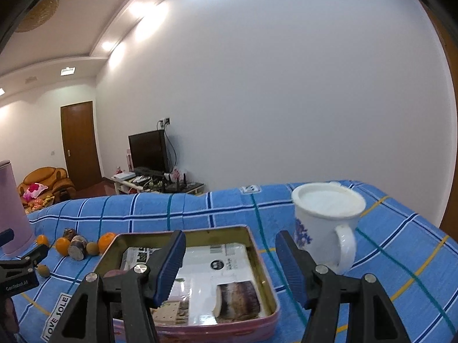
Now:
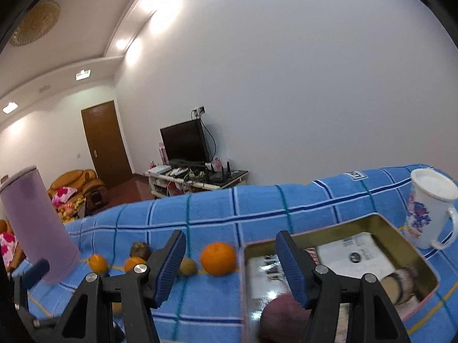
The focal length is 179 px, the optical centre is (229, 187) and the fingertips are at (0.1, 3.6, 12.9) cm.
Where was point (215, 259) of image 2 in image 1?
[105, 243]
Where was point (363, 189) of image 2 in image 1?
[251, 202]
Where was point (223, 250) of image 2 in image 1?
[110, 237]
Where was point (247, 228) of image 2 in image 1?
[137, 225]
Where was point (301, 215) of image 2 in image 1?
[179, 220]
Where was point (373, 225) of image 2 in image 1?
[243, 237]
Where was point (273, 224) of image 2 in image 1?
[156, 224]
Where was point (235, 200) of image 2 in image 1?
[134, 203]
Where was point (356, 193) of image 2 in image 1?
[240, 206]
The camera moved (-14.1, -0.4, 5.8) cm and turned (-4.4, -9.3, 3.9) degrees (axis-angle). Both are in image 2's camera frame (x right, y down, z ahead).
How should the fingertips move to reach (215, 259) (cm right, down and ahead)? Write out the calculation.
Match in image 1: (105, 243)
Lens distortion: too large to triangulate
Depth by eye: about 21.1 cm
Right of the camera: about -1.7 cm
Down from the camera: about 9.0 cm
Offset = (right, down, depth) - fingertips = (-1.7, 9.0, 21.1) - (0.1, 3.6, 12.9) = (-1.8, 5.4, 8.2) cm
Would the fingertips close on that exact spot? no
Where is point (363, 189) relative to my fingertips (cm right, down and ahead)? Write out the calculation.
Match in image 1: (251, 202)
Lens distortion: too large to triangulate
Depth by eye: about 24.1 cm
Right of the camera: about 22.9 cm
Down from the camera: about 0.3 cm
Offset = (right, down, depth) - fingertips = (22.9, 0.3, 24.1) - (0.1, 3.6, 12.9) = (22.8, -3.3, 11.2) cm
Would the fingertips close on that exact spot? no
